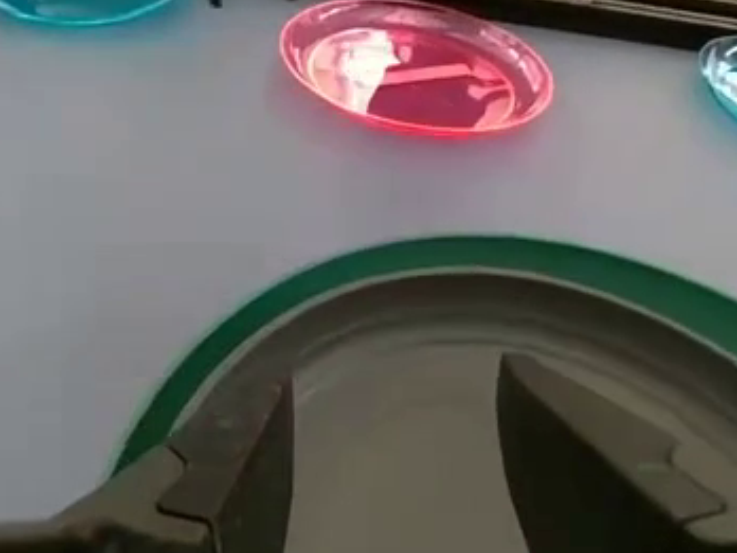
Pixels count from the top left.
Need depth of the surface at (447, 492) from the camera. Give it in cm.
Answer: 19.7 centimetres
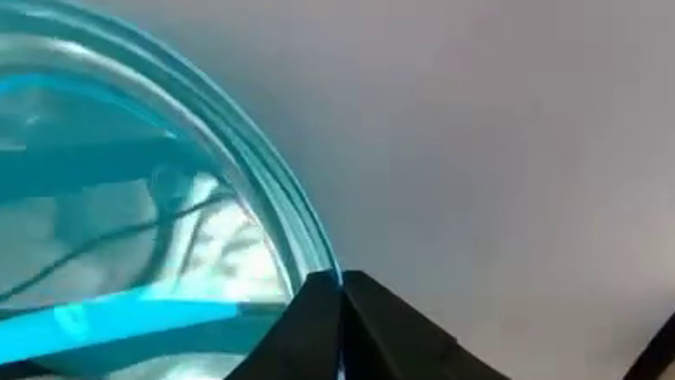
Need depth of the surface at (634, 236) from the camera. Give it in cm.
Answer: 12.5 centimetres
